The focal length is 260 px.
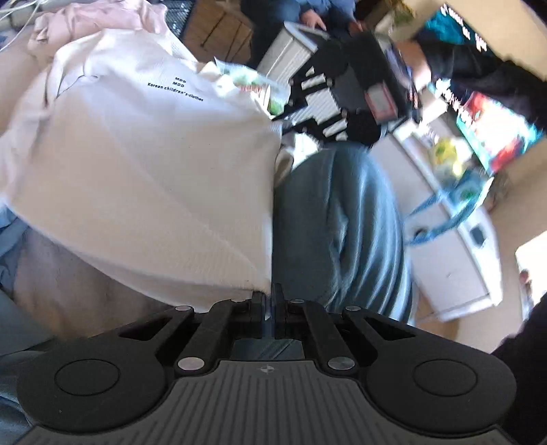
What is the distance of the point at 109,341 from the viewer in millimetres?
63

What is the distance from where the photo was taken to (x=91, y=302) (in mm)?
199

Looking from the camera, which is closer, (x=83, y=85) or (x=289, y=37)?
(x=83, y=85)

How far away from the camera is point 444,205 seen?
598 mm

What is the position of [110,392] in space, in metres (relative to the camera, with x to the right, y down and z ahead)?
(-0.036, 0.038, 0.043)

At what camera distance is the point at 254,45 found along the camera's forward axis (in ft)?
2.79

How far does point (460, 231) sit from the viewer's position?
60.0 cm

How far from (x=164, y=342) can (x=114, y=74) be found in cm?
32.8

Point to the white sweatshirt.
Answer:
(143,164)

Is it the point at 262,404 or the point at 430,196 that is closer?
the point at 262,404

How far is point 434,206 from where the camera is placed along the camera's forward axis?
618mm

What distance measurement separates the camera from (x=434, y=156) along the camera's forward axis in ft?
2.18

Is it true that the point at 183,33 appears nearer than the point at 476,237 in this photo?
No

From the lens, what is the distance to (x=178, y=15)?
727 millimetres

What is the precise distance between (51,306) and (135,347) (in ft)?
0.68

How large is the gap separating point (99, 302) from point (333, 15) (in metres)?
1.23

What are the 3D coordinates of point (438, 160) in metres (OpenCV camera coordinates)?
(0.539, -0.212, 0.647)

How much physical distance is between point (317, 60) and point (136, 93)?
0.675ft
